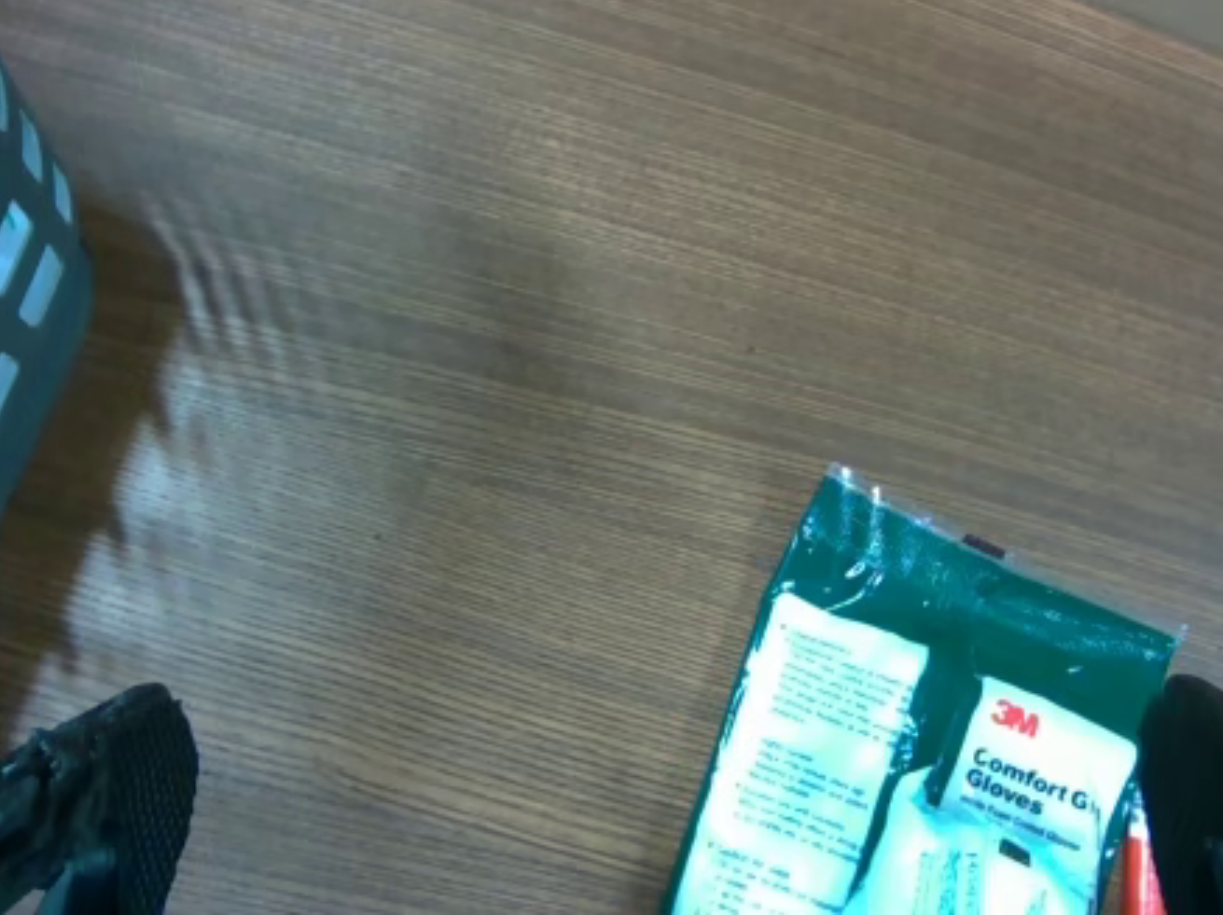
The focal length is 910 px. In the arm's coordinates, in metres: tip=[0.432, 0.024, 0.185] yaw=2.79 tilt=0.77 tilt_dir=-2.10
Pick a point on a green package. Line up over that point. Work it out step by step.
Green package: at (919, 784)
Going straight down, the gripper lands at: (559, 705)
Error right in the picture ≈ 0.112 m
Error up in the picture ≈ -0.023 m
Picture right, in the arm's axes = (cos(yaw), sin(yaw)) = (cos(2.79), sin(2.79)) = (-0.939, 0.344)
Picture up, in the arm's axes = (-sin(yaw), cos(yaw)) = (-0.344, -0.939)
Move = error right · picture right + error up · picture up = 0.112 · (-0.939, 0.344) + (-0.023) · (-0.344, -0.939) = (-0.097, 0.060) m
Target = tip + move = (0.432, 0.024) + (-0.097, 0.060) = (0.335, 0.084) m
Length of the move = √((-0.097)² + 0.060²) = 0.114 m
Lined up already (within 0.02 m)? 0.114 ≥ 0.02, so no
